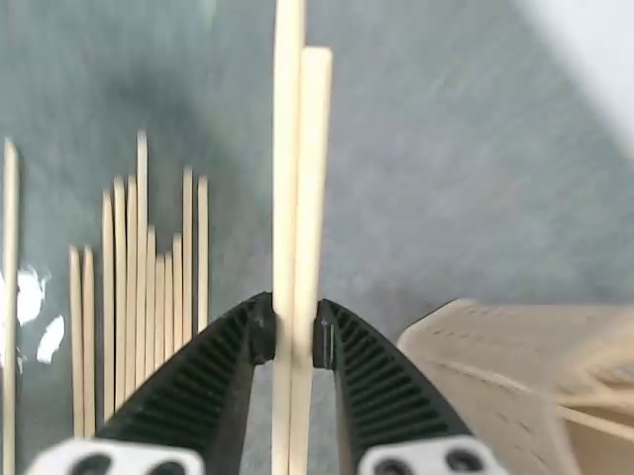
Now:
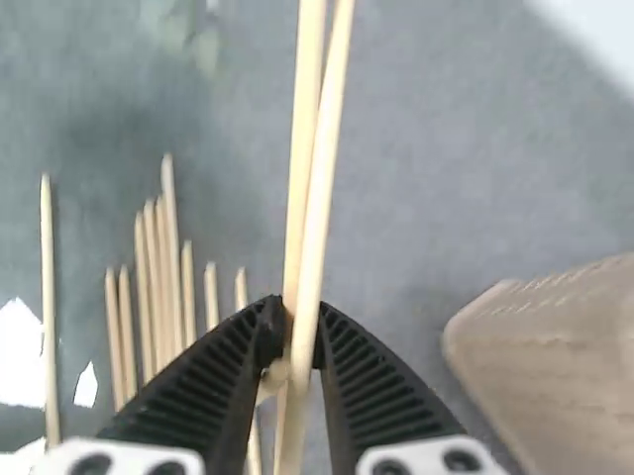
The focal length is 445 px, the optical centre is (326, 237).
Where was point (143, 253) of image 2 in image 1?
[109, 233]
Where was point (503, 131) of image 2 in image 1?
[483, 148]
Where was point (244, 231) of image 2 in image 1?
[215, 221]
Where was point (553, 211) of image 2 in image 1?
[517, 233]
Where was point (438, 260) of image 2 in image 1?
[401, 270]
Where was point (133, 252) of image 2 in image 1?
[99, 231]
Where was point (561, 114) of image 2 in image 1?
[541, 138]
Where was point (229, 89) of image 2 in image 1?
[214, 71]
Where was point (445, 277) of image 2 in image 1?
[406, 287]
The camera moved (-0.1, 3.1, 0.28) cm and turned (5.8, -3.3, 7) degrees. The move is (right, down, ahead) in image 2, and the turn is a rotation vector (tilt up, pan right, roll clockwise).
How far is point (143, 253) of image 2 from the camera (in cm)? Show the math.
Same point in image 1: (109, 233)
Lens distortion: small
Without the rotation = (109, 233) rotated by (-5.8, 3.3, -7) degrees = (142, 302)
Shift in y = 302 - 253 = 49 px
Pixels from centre = 302 - 237 = 65 px
Depth = (focal length × move down - pixels from centre × move ahead) / shift = (445 × 3.1 - 65 × 0.28) / 49 = (1379.5 - 18.2) / 49 = 1361.3 / 49 = 27.8 cm
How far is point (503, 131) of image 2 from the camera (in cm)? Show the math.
Same point in image 1: (483, 148)
Lens distortion: small
Without the rotation = (483, 148) rotated by (-5.8, 3.3, -7) degrees = (500, 173)
Shift in y = 173 - 131 = 42 px
Pixels from centre = 173 - 237 = -64 px
Depth = (focal length × move down - pixels from centre × move ahead) / shift = (445 × 3.1 - (-64) × 0.28) / 42 = (1379.5 - (-17.92)) / 42 = 1397.42 / 42 = 33.3 cm
